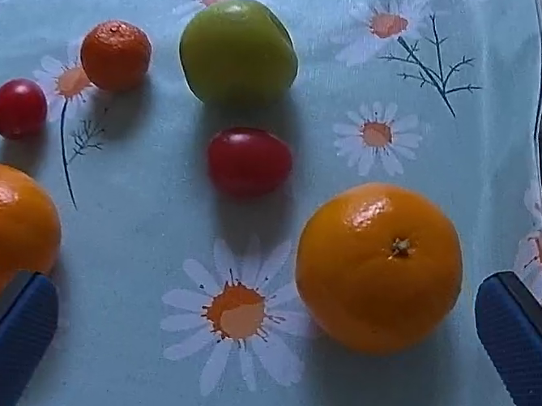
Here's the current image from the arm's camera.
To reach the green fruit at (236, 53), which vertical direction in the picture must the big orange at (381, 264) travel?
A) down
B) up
B

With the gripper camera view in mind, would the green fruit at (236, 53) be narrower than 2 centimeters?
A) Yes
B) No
B

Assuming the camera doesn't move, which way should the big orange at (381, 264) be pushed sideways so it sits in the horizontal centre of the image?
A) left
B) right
A

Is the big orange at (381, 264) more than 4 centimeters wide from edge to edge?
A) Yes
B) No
A

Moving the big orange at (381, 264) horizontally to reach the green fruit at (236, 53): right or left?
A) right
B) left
B

